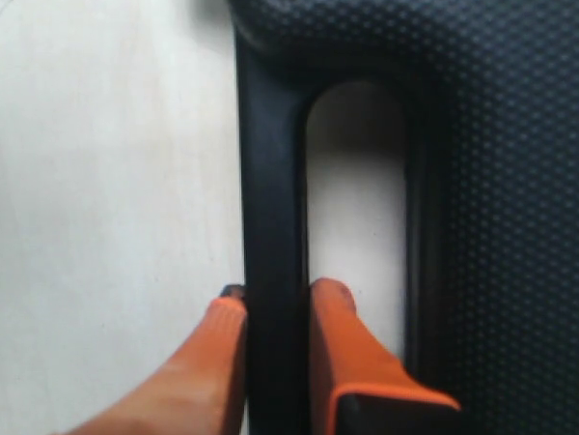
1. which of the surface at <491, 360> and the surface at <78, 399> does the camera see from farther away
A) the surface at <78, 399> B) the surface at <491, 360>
A
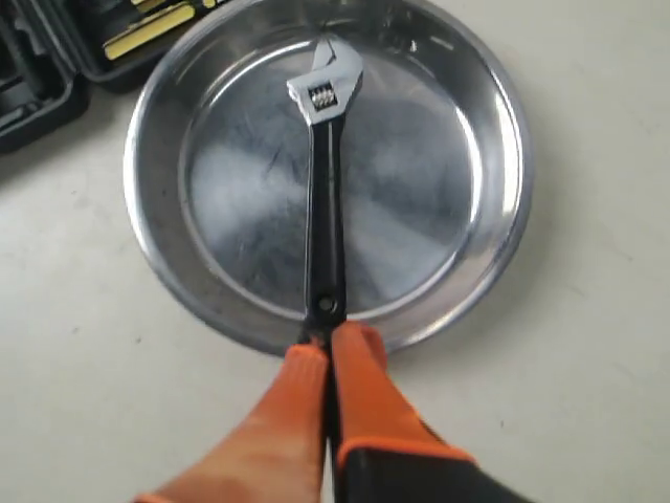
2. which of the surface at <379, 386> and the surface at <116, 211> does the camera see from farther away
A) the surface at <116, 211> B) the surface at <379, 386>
A
